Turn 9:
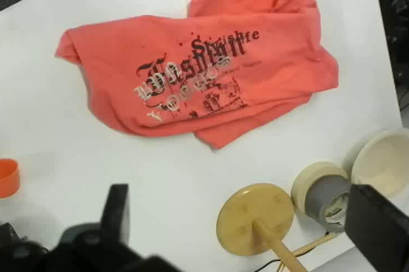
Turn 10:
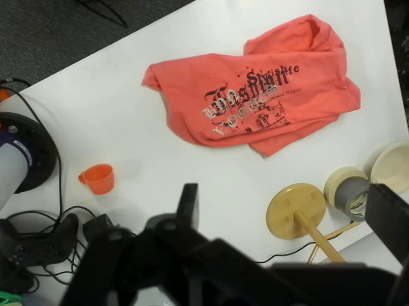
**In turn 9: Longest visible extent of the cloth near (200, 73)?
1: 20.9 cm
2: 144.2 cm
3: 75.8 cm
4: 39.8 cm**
4

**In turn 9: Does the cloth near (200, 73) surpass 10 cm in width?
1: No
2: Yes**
2

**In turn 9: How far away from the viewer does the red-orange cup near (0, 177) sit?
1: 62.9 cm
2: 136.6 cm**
1

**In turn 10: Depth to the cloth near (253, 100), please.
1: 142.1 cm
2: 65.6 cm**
2

